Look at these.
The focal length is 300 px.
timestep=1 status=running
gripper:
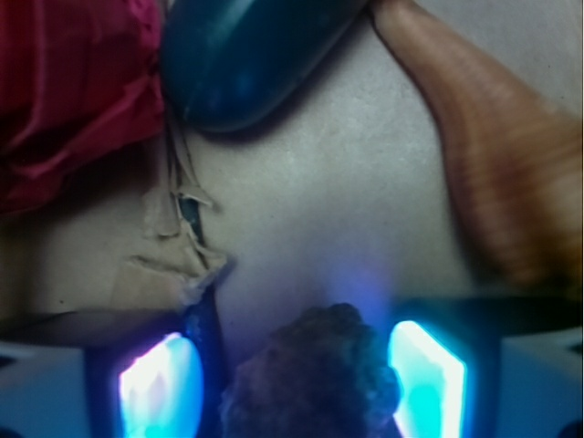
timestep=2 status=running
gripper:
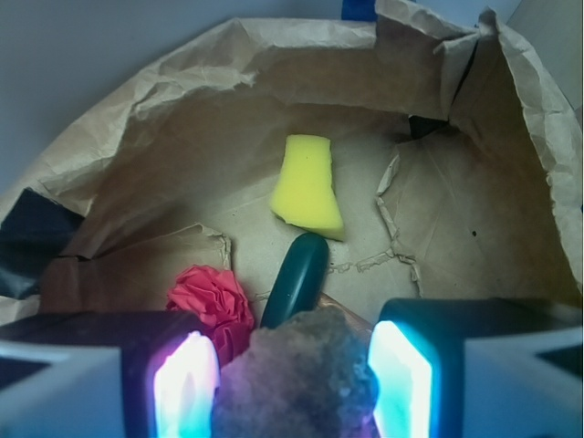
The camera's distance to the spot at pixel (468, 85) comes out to 11 centimetres.
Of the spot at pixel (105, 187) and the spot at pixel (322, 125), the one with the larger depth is the spot at pixel (322, 125).
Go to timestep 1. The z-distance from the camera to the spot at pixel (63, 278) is 6 centimetres.
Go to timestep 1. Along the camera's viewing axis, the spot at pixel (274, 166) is 6 centimetres out.
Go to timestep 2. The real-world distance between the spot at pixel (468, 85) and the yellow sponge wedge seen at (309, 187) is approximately 9 centimetres.
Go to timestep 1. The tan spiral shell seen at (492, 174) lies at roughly 5 centimetres from the camera.
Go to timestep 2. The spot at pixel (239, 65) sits 13 centimetres from the camera.
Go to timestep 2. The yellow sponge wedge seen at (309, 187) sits 18 centimetres from the camera.
